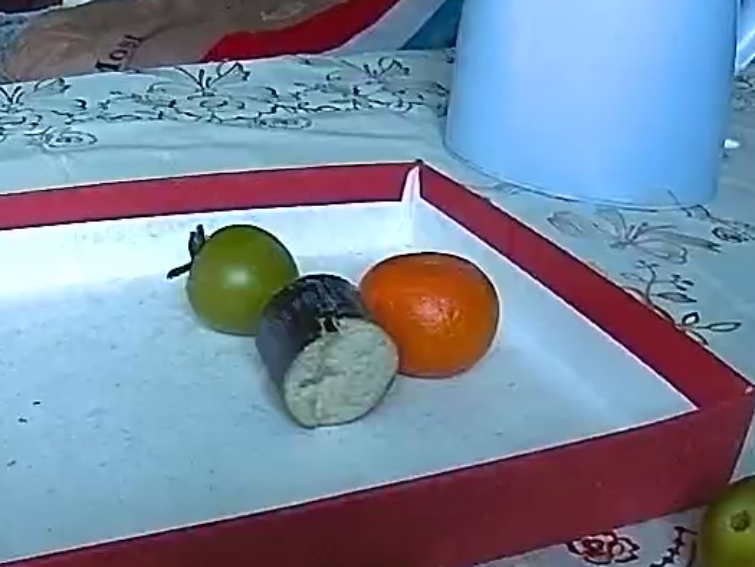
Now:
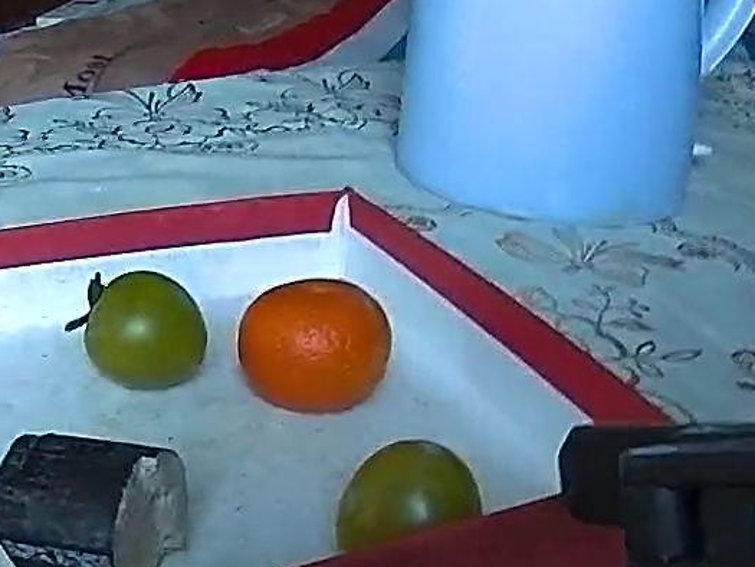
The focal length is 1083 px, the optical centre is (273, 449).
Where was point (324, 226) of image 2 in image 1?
[395, 195]
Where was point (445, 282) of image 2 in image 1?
[518, 251]
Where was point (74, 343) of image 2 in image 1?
[174, 289]
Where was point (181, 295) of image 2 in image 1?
[279, 249]
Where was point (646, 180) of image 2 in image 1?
[683, 170]
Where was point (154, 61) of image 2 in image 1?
[184, 42]
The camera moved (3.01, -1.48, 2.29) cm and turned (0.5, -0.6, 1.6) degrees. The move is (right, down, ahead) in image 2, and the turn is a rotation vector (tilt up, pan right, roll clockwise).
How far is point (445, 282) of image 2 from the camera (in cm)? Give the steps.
In image 1: (518, 251)
Lens distortion: too large to triangulate
Depth by eye ≈ 33.2 cm
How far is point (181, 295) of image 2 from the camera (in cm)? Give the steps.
In image 1: (279, 249)
Lens distortion: small
Without the rotation = (279, 249) rotated by (-0.5, 0.6, -1.6) degrees = (285, 258)
Parallax in x = 285 − 181 = 104 px
Pixels from centre = 285 − 273 = 12 px
Depth = (focal length × move right − pixels from centre × move ahead) / parallax = (1083 × 3.01 − 12 × 2.29) / 104 = (3259.83 − 27.48) / 104 = 3232.35 / 104 = 31.1 cm
